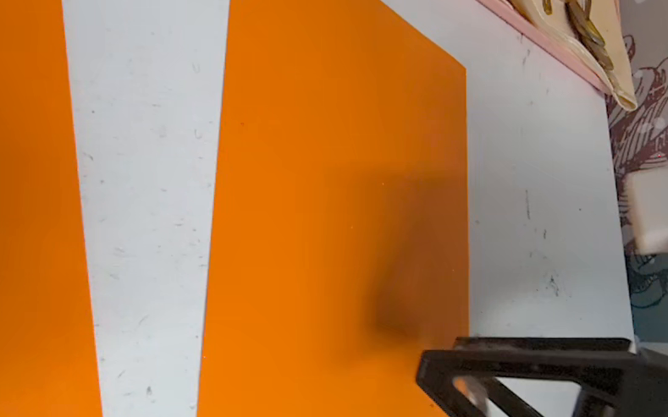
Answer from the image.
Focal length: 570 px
Query: Depth to the spot at pixel (136, 269), please. (Unit: centimetres)
Result: around 19.2 centimetres
Query: What distance is the spot at pixel (117, 200) from the camera at? (Unit: centimetres)
Result: around 18.9 centimetres
Query: From the camera's point of view, is the spot at pixel (575, 18) more than 36 centimetres away? True or false?
Result: true
Query: If I drew a straight line from the spot at pixel (136, 269) to the spot at pixel (109, 19), how long would it be? (Unit: centimetres)
Result: around 8.5 centimetres
Query: Estimate depth: the spot at pixel (336, 236). (Unit: centimetres)
Result: around 28.4 centimetres
Query: In this image, is the spot at pixel (466, 228) over 90 centimetres away from the camera? True or false?
Result: false
